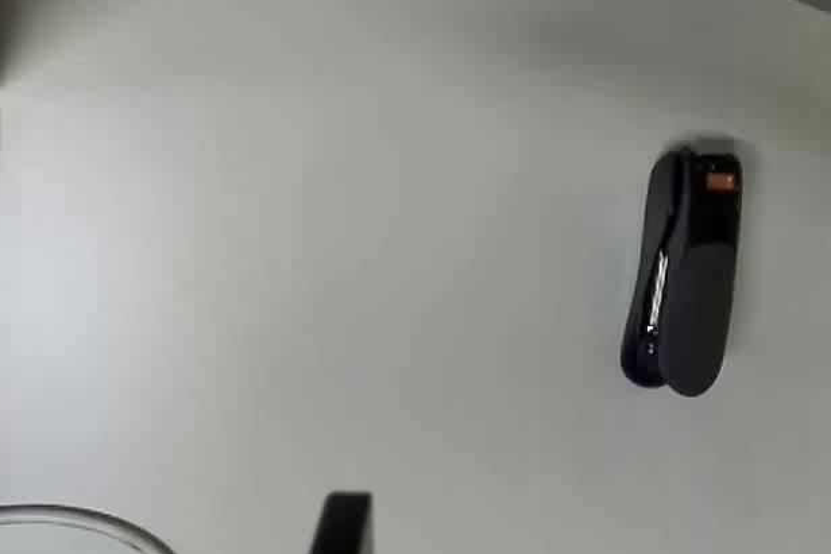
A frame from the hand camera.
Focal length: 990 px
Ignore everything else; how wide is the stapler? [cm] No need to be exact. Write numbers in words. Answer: five centimetres
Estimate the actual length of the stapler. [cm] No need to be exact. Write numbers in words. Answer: twelve centimetres
